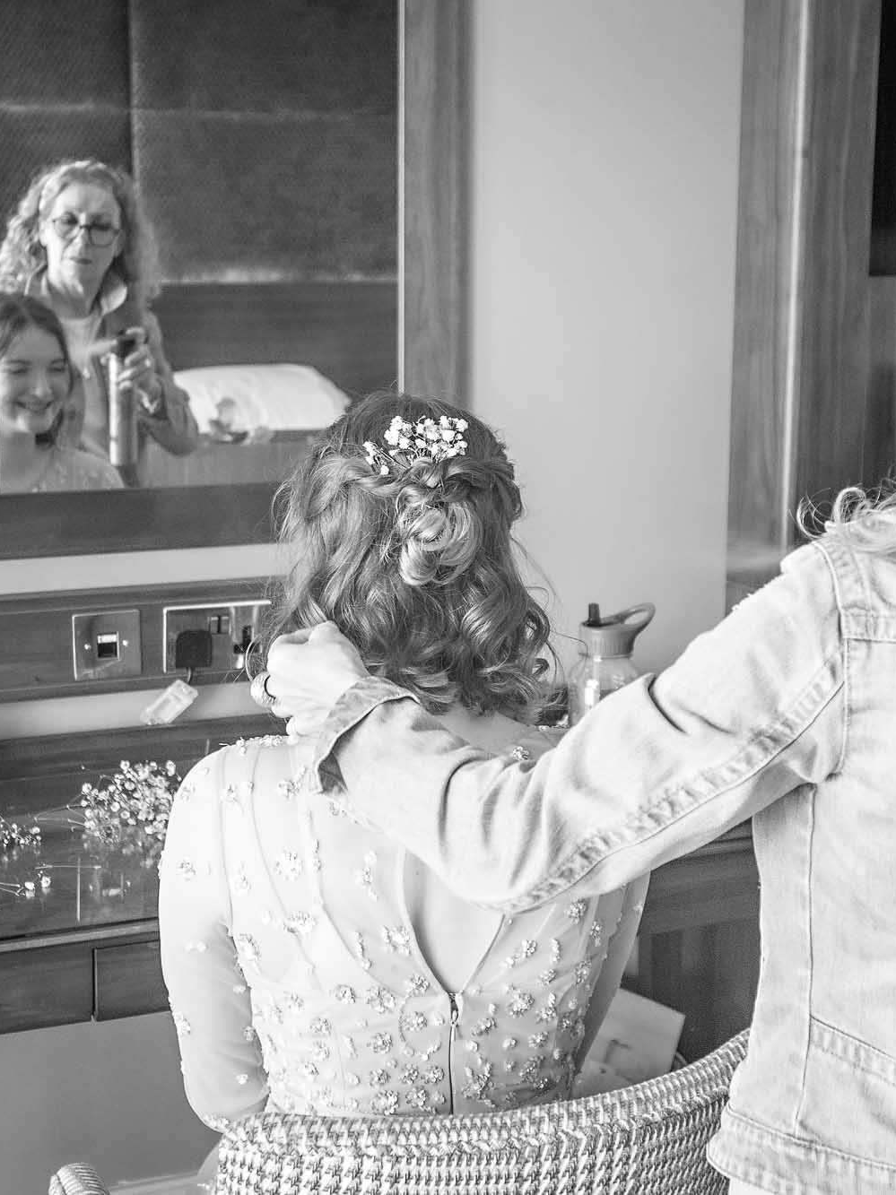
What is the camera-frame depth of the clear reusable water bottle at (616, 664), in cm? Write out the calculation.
Edge pixels: (597, 604), (571, 724)
Physical size parallel to the image plane ≈ 17.0 cm
Size in the image = √((597 - 571)² + (724 - 604)²) = 123 px
Focal length ≈ 1730 px
Distance = focal length · physical size / size in the image = 1730 · 17.0 / 123 = 239.1 cm
